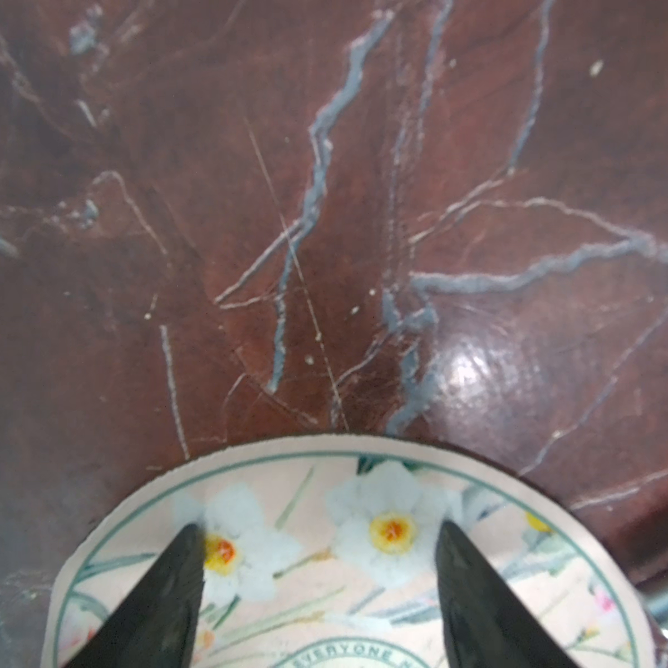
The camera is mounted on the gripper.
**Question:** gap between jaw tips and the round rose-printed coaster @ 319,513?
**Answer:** The distance from the fingertips to the round rose-printed coaster @ 319,513 is 7 millimetres.

